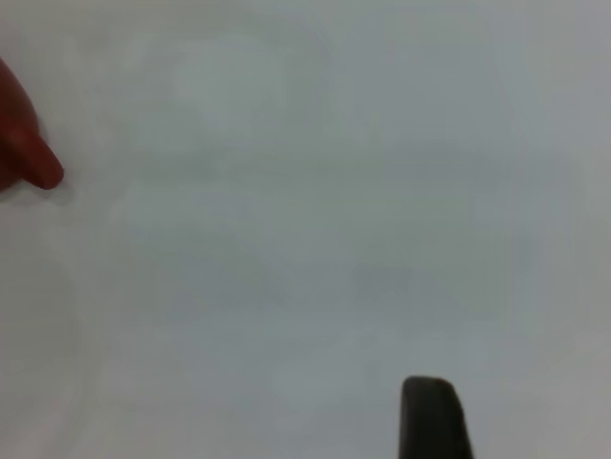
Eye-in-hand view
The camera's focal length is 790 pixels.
**Give me the range from the camera to the point at [345, 395].**
approximately 19.3 inches

**What's the straight distance from the point at [459, 334] over to the point at [60, 87]?**
approximately 13.7 inches

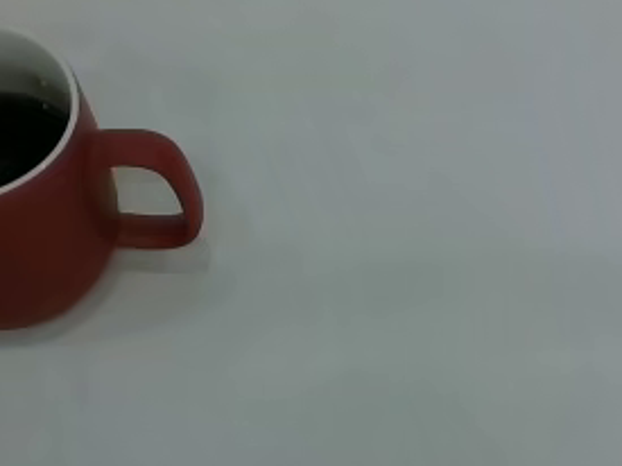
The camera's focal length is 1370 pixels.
**Give me the range from the camera to the point at [530, 403].**
approximately 21.6 inches

**What's the straight distance from the point at [571, 356] over to the point at [236, 444]?**
approximately 5.6 inches

